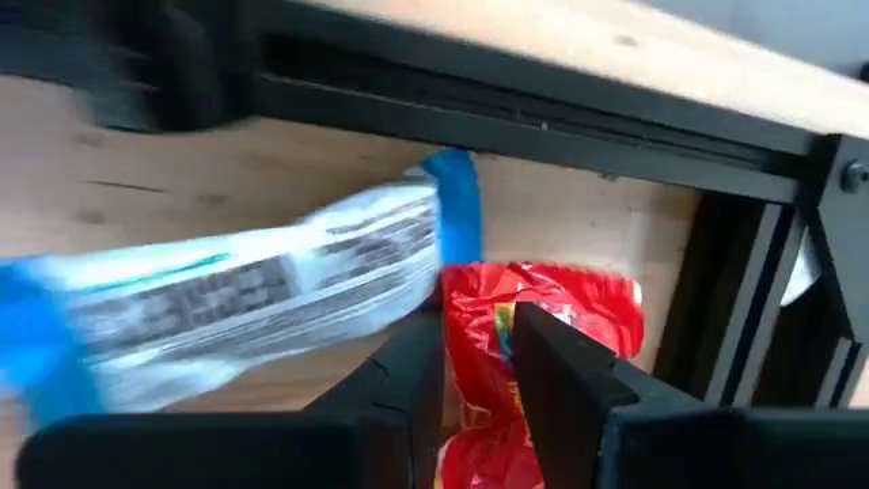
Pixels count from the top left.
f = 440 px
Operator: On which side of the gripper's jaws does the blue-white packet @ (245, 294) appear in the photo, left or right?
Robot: left
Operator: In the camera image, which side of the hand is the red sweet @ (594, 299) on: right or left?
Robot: right
